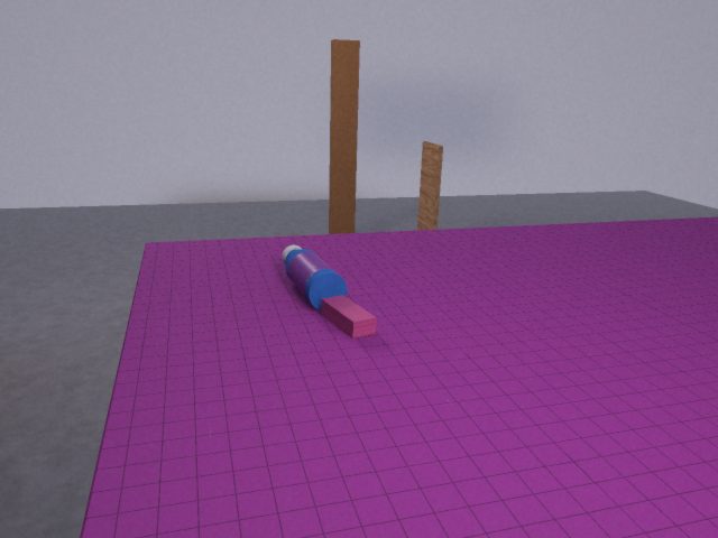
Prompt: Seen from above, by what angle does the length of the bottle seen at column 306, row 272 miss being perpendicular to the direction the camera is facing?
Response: 68 deg

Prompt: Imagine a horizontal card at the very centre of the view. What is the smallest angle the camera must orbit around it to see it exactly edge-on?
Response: 18 deg

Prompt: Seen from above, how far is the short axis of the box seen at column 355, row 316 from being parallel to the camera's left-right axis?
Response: 31 deg

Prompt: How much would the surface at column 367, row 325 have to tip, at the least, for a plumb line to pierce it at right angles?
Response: 89 deg

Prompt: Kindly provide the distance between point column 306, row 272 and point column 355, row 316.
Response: 10 cm

